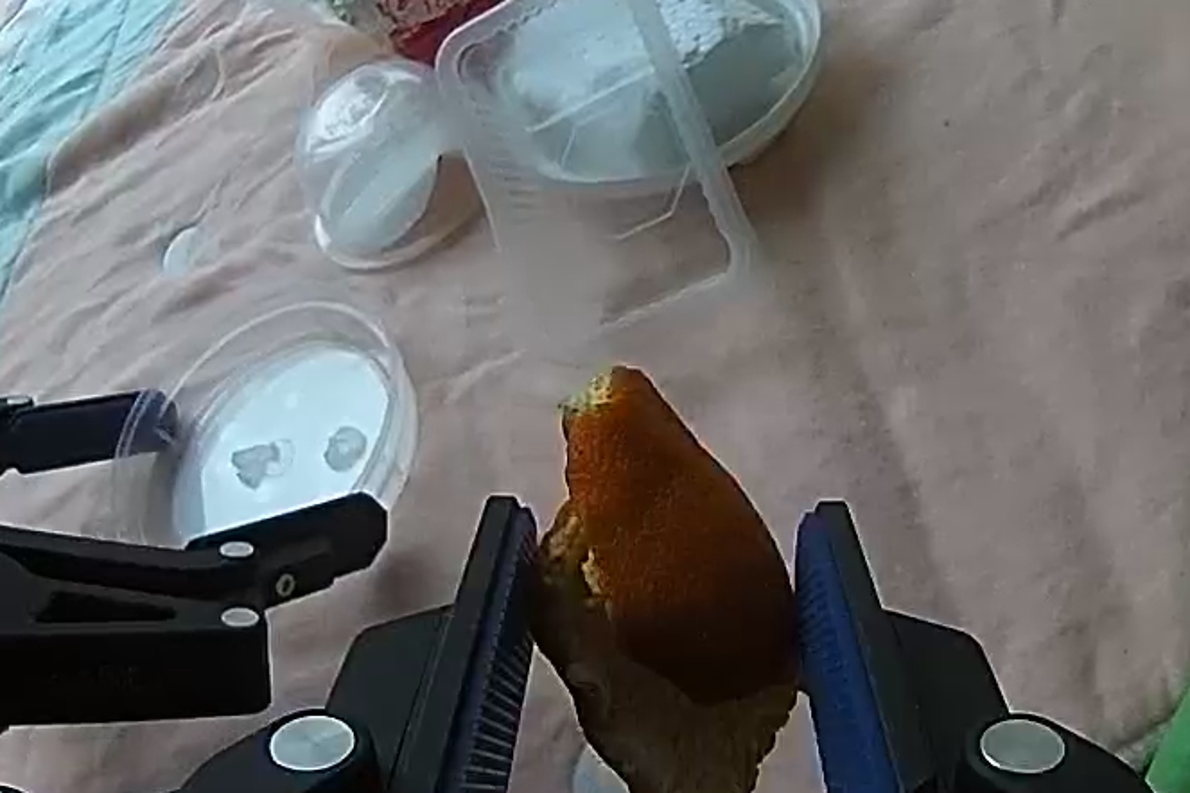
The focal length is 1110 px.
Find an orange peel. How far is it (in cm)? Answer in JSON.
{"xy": [665, 603], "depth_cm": 11.1}
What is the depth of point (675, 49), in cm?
28.3
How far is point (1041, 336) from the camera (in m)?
0.231
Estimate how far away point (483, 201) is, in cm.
31.8
